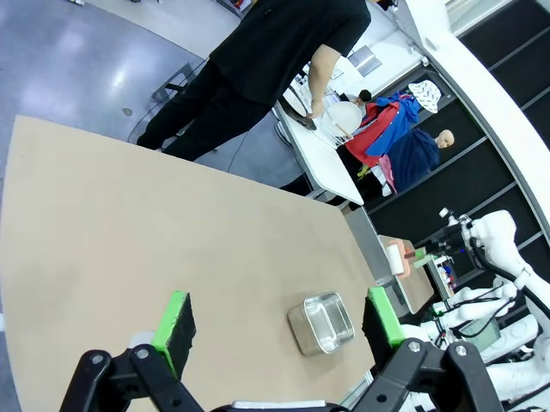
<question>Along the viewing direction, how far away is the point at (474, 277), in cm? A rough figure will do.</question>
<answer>approximately 376 cm</answer>
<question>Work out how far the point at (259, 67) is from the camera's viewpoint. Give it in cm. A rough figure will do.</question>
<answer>approximately 115 cm</answer>
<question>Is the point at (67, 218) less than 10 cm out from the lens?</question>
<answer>no</answer>
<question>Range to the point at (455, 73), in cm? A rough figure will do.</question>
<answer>approximately 387 cm</answer>
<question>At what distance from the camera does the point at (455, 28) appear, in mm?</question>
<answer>approximately 3815 mm</answer>
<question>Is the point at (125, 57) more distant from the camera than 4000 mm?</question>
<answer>no</answer>
